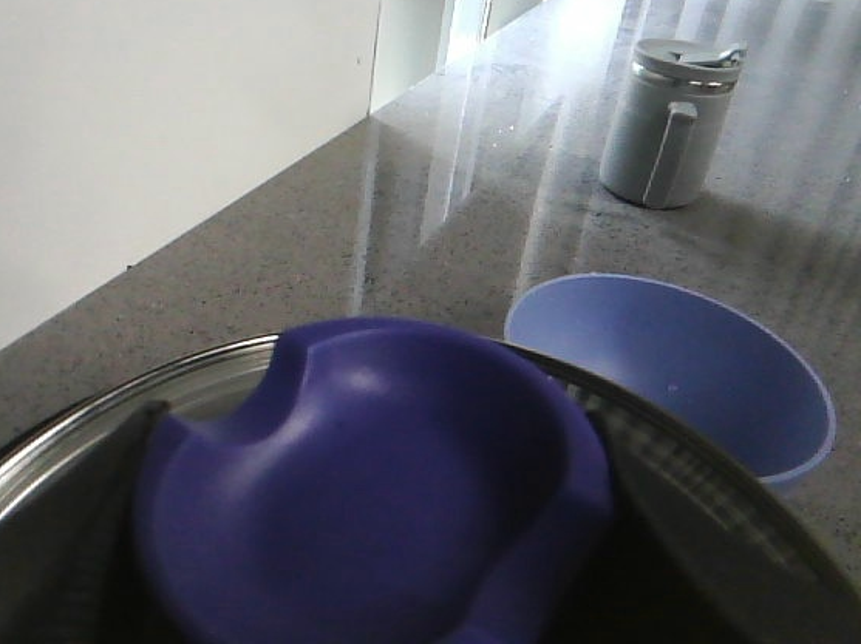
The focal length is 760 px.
1. How far do I shift left or right to line up with the blue saddle-shaped lid knob (cm)?
0.5 cm to the right
2. The light blue bowl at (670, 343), left or right of the fingertips, and how much (cm)?
17.2 cm to the right
3. I need the approach-axis distance from the fingertips to the light blue bowl. Give it in cm.
27.9 cm
